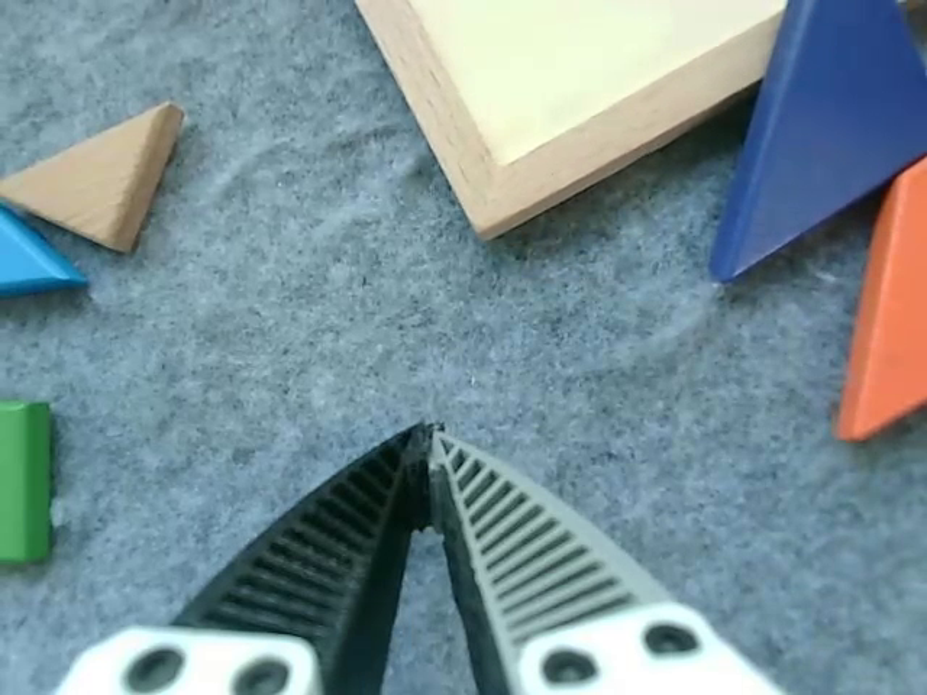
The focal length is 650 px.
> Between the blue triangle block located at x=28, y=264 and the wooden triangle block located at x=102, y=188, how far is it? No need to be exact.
About 1 inch
